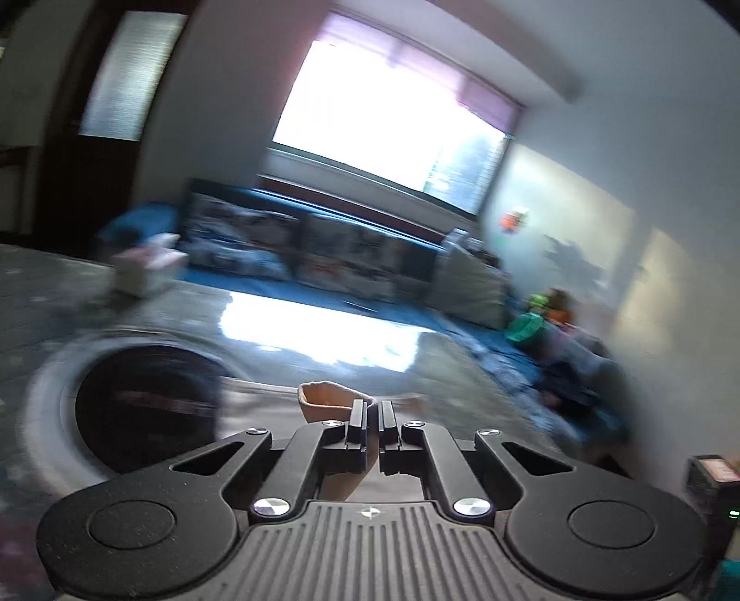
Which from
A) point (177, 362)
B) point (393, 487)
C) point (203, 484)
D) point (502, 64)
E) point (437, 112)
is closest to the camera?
point (203, 484)

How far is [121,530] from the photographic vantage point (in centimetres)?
4.2

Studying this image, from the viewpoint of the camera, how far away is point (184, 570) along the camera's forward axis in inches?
1.53

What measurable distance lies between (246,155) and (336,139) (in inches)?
41.01

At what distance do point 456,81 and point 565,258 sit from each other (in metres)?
1.86

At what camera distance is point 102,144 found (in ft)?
4.91

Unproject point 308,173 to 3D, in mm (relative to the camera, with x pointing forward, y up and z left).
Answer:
(2470, 1171, 498)

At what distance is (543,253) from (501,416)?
2.27 meters

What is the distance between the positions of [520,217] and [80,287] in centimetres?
270.4

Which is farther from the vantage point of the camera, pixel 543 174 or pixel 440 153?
pixel 440 153

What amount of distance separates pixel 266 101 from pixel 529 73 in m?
2.10

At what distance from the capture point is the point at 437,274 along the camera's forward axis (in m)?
2.29

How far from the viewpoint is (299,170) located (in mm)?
2433

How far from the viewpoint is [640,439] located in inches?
57.07

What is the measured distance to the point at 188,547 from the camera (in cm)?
4.3

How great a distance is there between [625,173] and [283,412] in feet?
8.47

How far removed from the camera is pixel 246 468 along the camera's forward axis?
7.4 cm

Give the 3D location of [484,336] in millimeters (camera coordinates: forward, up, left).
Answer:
(2053, -84, -692)

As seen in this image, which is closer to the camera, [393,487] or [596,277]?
[393,487]

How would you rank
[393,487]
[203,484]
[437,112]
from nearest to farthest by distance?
[203,484], [393,487], [437,112]

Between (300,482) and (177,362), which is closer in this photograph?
(300,482)

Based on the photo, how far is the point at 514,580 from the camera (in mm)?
40

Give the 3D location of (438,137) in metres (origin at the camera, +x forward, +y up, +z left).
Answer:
(2.774, 1.698, -0.603)
